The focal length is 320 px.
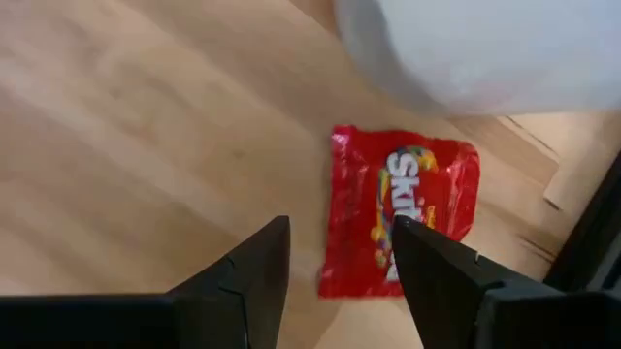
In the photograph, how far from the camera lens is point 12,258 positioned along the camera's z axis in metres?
0.13

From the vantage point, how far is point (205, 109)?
139 millimetres

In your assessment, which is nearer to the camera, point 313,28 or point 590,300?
point 590,300

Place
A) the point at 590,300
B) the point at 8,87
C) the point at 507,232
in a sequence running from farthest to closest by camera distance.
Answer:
the point at 507,232 → the point at 8,87 → the point at 590,300

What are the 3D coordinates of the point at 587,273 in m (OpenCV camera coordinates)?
(0.135, 0.050, 0.156)

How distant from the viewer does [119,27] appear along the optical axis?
0.13 metres

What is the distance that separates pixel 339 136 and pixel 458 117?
0.204 feet

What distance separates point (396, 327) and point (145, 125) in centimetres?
15.0

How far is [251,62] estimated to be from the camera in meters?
0.14

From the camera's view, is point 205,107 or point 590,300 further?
point 205,107

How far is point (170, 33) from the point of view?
0.14 meters

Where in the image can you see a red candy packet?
(398, 208)

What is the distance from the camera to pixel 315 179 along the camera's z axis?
0.15 m

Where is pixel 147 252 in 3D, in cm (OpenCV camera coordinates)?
(-7.4, 3.4, 13.7)

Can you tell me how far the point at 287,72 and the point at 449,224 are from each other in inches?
4.08

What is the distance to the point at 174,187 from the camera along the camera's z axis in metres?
0.14

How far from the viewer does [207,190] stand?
0.14m

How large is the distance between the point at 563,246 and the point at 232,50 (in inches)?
7.70
